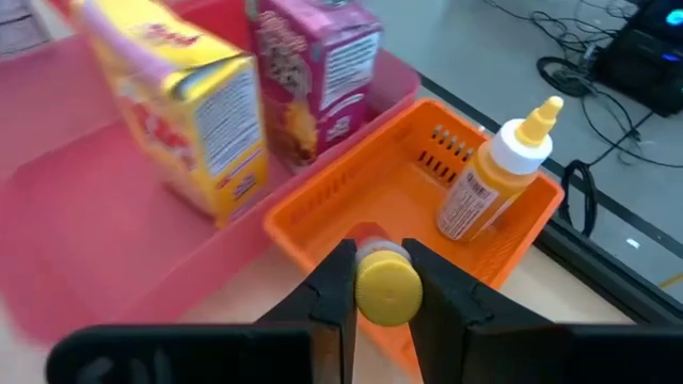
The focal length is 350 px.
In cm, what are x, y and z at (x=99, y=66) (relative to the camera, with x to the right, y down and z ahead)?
(-17.4, -9.1, 24.4)

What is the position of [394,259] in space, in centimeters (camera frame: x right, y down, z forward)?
(1.2, 1.5, 8.0)

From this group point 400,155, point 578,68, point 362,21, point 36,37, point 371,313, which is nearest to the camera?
point 371,313

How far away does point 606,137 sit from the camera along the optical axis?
156.9 centimetres

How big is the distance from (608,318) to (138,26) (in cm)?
31.8

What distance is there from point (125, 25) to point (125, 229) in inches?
5.47

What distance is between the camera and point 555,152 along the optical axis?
4.874 ft

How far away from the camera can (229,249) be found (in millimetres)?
180

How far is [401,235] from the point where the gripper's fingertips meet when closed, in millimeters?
139

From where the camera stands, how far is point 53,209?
0.23 m

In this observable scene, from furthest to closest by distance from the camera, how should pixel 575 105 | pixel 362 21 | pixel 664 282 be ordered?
1. pixel 575 105
2. pixel 664 282
3. pixel 362 21

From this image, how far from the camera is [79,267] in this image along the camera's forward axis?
0.21 metres

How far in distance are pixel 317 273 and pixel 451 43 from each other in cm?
208.0

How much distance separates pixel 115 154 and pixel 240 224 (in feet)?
0.51

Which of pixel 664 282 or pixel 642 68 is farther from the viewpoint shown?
pixel 642 68

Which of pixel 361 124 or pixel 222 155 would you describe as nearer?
pixel 222 155

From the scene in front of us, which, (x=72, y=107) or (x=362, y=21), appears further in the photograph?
(x=72, y=107)

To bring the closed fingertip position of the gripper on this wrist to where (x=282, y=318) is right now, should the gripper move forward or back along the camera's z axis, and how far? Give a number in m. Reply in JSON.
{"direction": "back", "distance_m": 0.049}

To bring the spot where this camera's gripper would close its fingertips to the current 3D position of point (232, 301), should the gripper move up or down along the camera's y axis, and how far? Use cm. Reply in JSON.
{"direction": "down", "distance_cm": 4.7}

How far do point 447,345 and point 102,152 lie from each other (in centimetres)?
28.2

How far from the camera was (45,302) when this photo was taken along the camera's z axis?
0.20 meters

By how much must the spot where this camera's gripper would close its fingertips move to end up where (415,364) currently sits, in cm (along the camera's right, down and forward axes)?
(2.1, 5.5, 4.0)

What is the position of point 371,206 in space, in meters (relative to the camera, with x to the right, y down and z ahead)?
(0.021, 0.009, 0.253)

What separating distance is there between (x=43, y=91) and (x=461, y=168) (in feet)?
0.95

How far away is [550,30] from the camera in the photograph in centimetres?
206.0

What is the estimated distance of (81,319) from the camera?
0.639 feet

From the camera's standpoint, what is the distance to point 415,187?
0.877 feet
